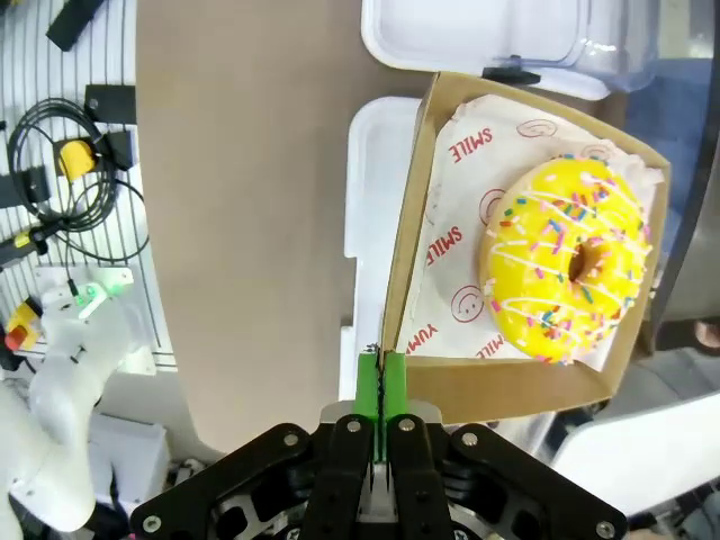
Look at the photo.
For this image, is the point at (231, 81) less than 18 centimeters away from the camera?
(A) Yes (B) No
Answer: B
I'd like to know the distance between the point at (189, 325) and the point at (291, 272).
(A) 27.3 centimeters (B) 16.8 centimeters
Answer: B
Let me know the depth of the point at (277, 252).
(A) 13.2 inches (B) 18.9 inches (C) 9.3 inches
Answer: B
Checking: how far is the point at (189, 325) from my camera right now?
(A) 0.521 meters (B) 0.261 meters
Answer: A
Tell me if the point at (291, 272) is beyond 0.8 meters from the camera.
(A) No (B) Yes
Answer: A
